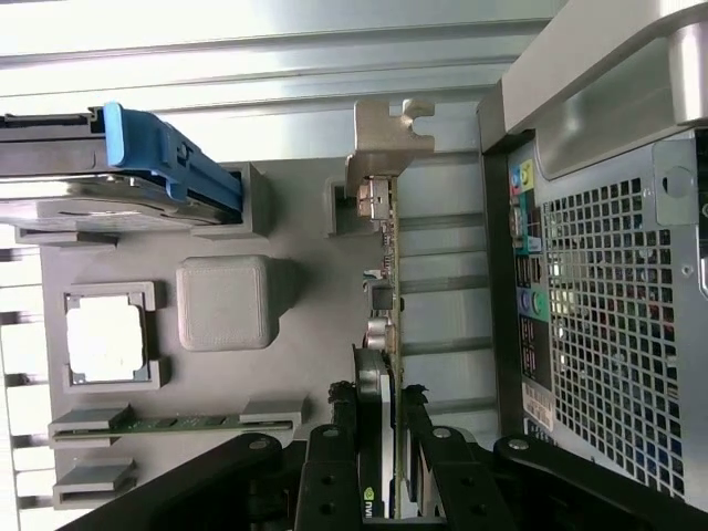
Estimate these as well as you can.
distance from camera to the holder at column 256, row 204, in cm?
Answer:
24.0
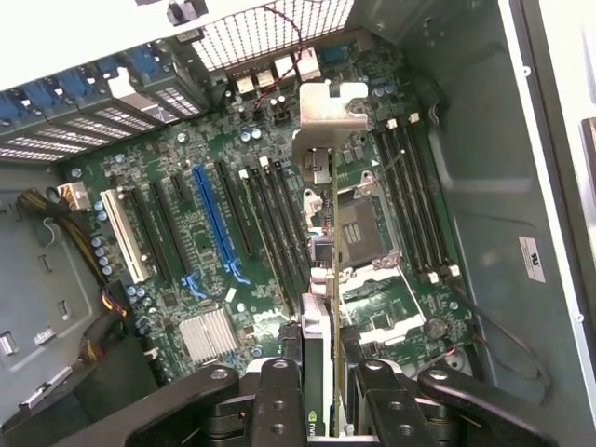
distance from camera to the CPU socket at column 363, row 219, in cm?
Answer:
34.1
